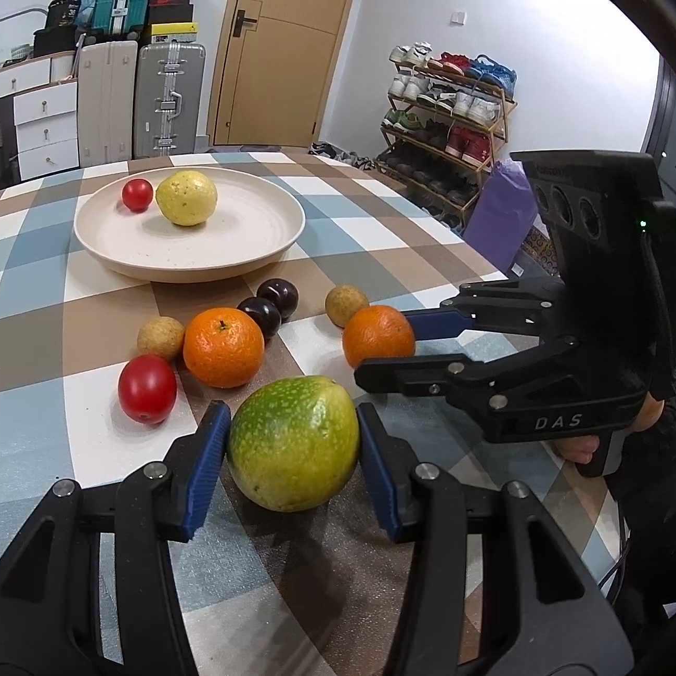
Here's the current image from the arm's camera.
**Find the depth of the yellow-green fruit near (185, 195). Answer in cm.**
about 26.2 centimeters

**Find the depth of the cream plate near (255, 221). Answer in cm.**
about 31.2 centimeters

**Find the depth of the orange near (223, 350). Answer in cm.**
about 16.4 centimeters

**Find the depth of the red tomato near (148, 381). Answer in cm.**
about 14.5 centimeters

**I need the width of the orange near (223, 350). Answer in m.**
about 0.045 meters

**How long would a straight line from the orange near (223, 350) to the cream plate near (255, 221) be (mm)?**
about 190 millimeters

